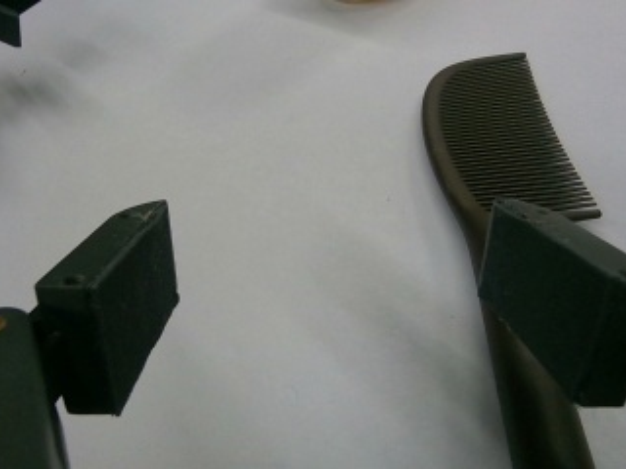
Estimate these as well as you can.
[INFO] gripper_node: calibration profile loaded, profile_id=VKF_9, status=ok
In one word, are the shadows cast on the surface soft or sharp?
Soft

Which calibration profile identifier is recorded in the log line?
VKF_9

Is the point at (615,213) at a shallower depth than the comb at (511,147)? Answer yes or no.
yes

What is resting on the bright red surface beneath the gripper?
The surface is white; a comb rests on it.

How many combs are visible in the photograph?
One comb

